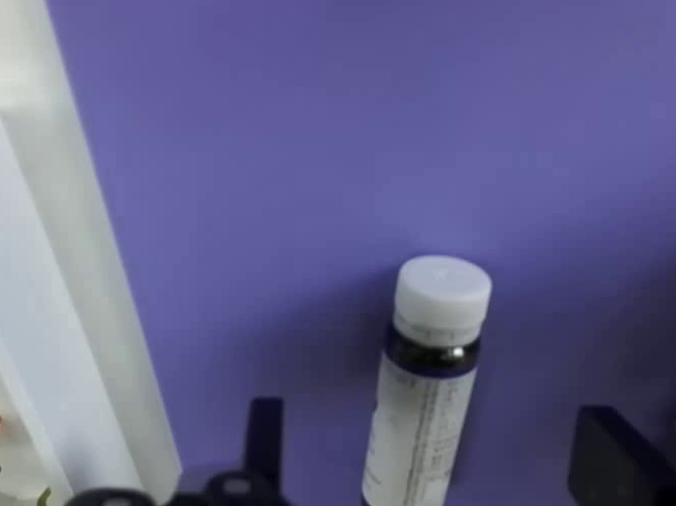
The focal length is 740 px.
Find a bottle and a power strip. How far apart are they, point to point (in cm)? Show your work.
Bottle: pixel (422, 414), depth ≈ 19.2 cm
Power strip: pixel (21, 324), depth ≈ 17.4 cm
Difference in the image plane ≈ 10.0 cm
Depth difference = 19.2 - 17.4 = 1.8 cm
Total distance = √(difference in the image plane² + depth difference²) = √(10.0² + 1.8²) = 10.2 cm
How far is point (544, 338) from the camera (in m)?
0.199
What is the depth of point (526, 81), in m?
0.162
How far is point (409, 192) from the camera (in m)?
0.178
